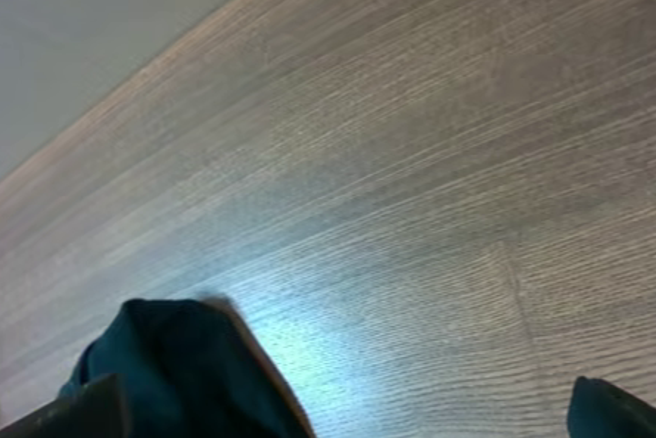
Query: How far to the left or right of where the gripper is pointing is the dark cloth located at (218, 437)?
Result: About 9.5 cm left.
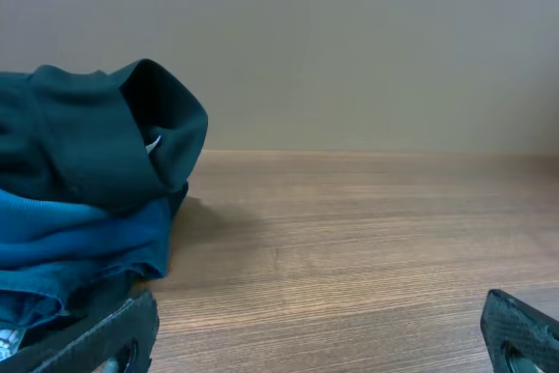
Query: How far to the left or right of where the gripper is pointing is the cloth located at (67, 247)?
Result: About 18.4 cm left.
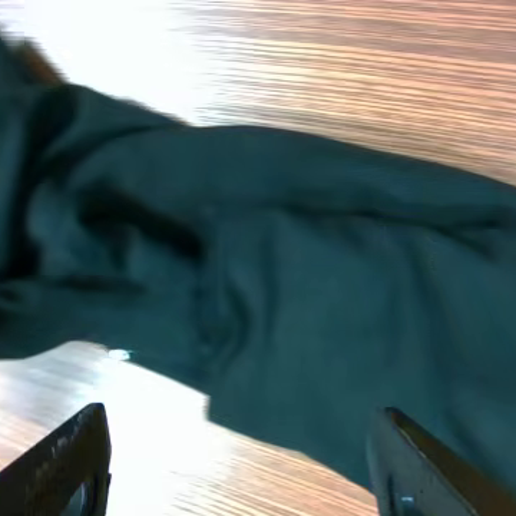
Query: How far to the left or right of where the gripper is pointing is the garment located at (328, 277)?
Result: About 4.0 cm right.
